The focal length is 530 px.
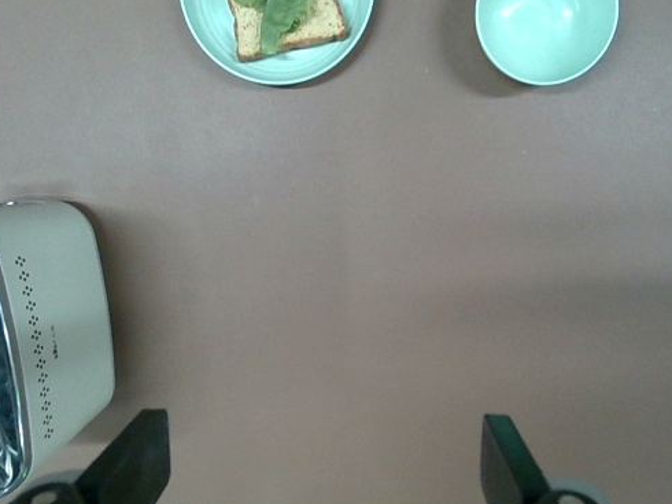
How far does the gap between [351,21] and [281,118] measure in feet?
0.408

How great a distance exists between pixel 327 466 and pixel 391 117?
1.349ft

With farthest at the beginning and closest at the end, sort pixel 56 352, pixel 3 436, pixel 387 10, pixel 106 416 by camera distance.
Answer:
pixel 106 416, pixel 387 10, pixel 56 352, pixel 3 436

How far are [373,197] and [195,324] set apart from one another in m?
0.251

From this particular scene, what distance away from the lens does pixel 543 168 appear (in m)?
0.564

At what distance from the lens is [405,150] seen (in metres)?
0.571

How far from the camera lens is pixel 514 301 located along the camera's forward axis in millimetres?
589

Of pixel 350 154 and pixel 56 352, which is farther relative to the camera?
pixel 350 154

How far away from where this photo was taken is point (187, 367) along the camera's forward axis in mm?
629

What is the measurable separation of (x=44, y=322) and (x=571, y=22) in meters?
0.583

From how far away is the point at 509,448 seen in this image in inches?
5.03

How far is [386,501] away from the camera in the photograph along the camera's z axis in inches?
25.16

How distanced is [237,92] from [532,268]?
37.6 centimetres

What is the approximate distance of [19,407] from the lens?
460 mm

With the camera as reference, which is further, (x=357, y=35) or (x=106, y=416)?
(x=106, y=416)

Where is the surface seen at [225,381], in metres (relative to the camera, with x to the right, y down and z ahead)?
(-0.128, 0.150, 0.628)

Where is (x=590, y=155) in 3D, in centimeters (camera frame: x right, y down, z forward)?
(27.5, -10.4, 55.8)

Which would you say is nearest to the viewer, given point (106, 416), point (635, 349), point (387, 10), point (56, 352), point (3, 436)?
point (3, 436)

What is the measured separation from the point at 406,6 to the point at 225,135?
0.774ft

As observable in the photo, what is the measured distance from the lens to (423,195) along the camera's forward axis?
0.578m

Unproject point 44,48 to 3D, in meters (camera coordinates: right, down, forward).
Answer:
(-0.314, -0.219, 0.580)

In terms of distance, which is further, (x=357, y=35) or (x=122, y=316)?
(x=122, y=316)

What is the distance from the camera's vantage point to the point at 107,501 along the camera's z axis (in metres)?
0.120
